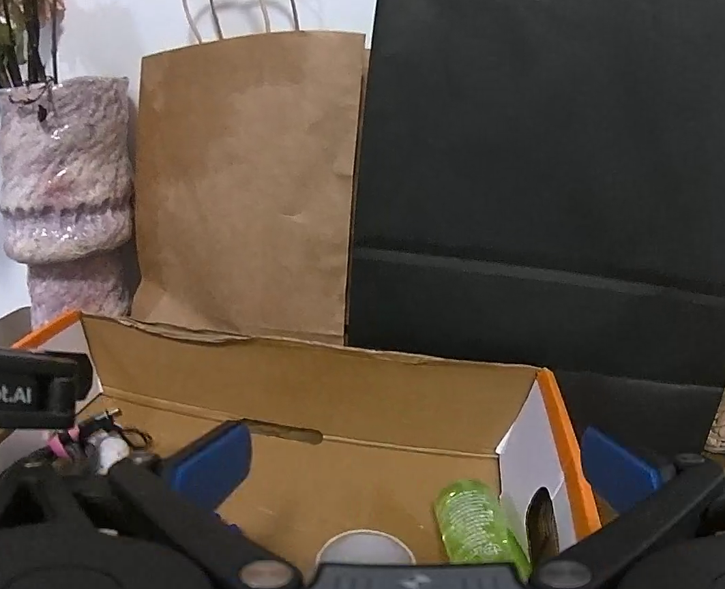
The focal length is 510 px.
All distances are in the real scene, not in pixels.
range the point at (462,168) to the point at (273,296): 16.7 cm
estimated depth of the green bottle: 21.7 cm
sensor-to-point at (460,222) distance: 28.6 cm
